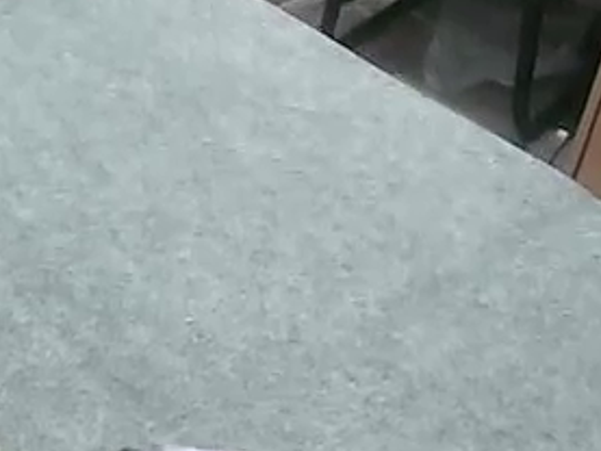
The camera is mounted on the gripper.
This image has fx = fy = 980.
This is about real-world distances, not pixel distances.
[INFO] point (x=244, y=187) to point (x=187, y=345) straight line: 11.3 centimeters
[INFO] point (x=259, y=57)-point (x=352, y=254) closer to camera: point (x=352, y=254)
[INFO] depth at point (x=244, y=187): 51.3 centimeters
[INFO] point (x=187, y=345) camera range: 42.9 centimeters
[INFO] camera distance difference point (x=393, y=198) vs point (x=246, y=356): 9.2 centimeters
